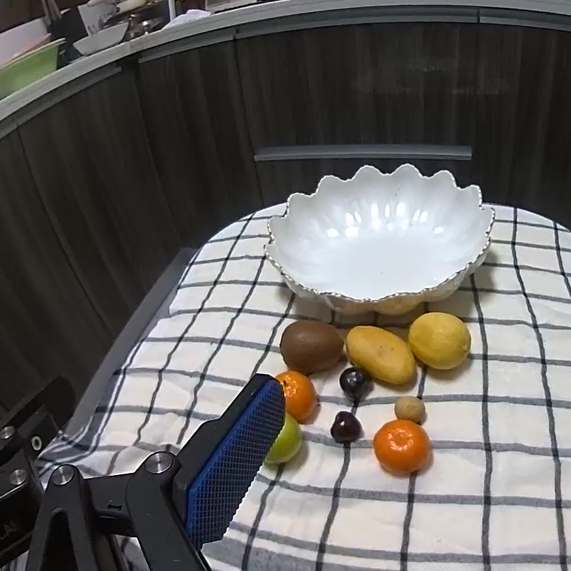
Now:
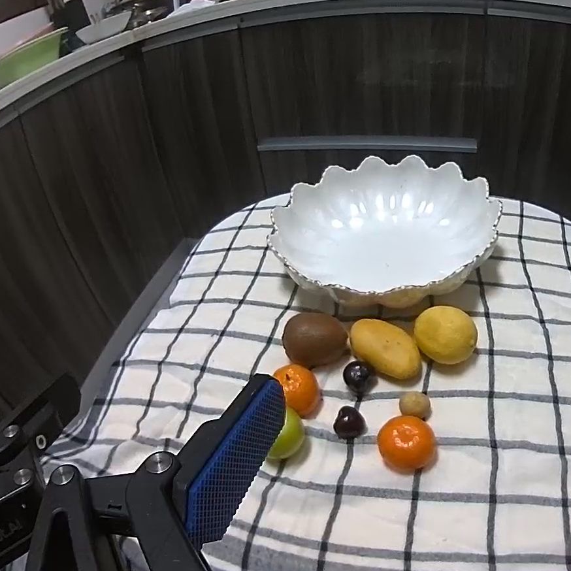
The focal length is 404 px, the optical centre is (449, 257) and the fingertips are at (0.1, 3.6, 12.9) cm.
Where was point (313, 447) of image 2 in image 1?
[311, 452]
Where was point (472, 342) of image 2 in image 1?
[465, 347]
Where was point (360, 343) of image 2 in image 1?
[356, 349]
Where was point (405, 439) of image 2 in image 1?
[400, 443]
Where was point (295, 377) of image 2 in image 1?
[292, 384]
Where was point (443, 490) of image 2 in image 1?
[439, 492]
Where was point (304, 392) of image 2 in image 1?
[301, 397]
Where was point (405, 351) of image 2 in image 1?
[399, 357]
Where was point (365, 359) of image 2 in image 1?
[361, 365]
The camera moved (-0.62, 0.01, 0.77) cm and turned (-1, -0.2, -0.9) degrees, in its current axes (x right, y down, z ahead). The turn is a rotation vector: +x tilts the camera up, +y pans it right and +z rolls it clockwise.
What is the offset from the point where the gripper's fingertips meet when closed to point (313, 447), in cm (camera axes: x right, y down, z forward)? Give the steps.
Same point in image 1: (311, 452)
Lens distortion: too large to triangulate
Depth ≈ 30.5 cm
Right of the camera ≈ -11.7 cm
Down from the camera ≈ 16.3 cm
From the fingertips = (right, down, depth) − fingertips = (-11.7, 16.3, 30.5) − (0.1, 3.6, 12.9) = (-11.8, 12.7, 17.6) cm
Is that point where the fingertips would close? no
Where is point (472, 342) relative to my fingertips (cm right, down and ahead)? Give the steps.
Same point in image 1: (465, 347)
Lens distortion: small
Corrected for the turn = (465, 347) rotated by (1, 0.2, 0.9) degrees = (465, 340)
Shift in x = 465 − 472 = -7 px, too small to triangulate
Depth ≈ 37.1 cm
Right of the camera = (x − centre x) × depth ÷ focal length = (472 − 449) × 37.1 ÷ 404 = 2.1 cm
Down from the camera = (y − centre y) × depth ÷ focal length = (342 − 257) × 37.1 ÷ 404 = 7.8 cm
From the fingertips = (right, down, depth) − fingertips = (2.1, 7.8, 37.1) − (0.1, 3.6, 12.9) = (2.0, 4.2, 24.2) cm
Is that point where the fingertips would close? no
